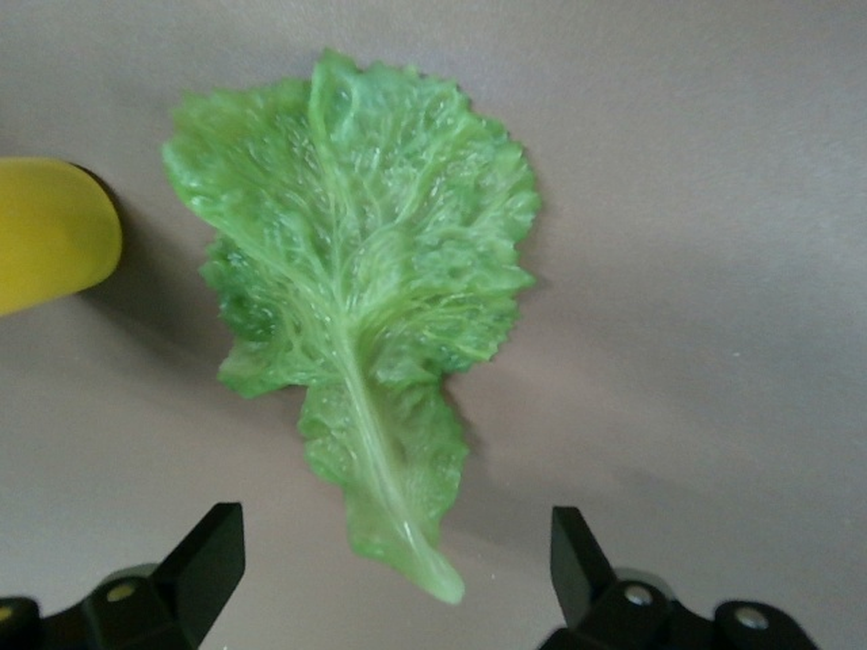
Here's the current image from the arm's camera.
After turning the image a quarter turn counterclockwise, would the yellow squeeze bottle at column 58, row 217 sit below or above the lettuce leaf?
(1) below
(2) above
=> 1
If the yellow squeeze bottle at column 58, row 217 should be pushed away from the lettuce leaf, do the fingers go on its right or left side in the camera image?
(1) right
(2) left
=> 1
